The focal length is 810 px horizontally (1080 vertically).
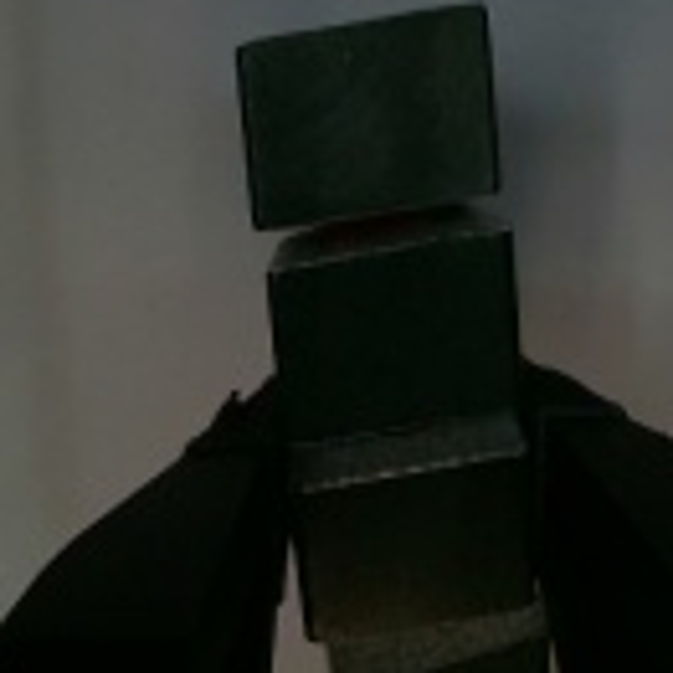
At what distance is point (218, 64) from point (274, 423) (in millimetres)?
70

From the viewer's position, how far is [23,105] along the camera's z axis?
172 millimetres

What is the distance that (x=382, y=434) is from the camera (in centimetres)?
10.2

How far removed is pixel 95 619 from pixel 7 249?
0.117 metres

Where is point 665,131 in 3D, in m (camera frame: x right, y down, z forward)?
(0.064, -0.030, 0.153)

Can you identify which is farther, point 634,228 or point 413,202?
point 634,228

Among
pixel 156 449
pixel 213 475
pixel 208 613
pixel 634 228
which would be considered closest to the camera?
pixel 208 613

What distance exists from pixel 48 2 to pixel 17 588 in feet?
0.335

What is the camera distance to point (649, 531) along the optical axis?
8.5 centimetres

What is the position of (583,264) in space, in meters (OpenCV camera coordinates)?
(0.050, -0.011, 0.160)

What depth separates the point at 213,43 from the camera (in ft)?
0.536

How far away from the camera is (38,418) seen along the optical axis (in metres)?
0.185

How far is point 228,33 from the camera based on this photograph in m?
0.163

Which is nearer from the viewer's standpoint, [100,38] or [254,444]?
[254,444]

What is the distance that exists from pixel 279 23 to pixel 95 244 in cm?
5.4

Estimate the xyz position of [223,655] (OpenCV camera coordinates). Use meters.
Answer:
(-0.012, 0.026, 0.087)

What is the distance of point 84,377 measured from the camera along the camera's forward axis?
0.596 feet

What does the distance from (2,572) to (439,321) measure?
14.0 cm

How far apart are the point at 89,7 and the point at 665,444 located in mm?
128

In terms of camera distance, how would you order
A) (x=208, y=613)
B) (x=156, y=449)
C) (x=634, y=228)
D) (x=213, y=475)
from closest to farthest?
(x=208, y=613), (x=213, y=475), (x=634, y=228), (x=156, y=449)

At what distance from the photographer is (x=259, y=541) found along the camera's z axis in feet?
0.340

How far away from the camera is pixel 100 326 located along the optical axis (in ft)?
0.587
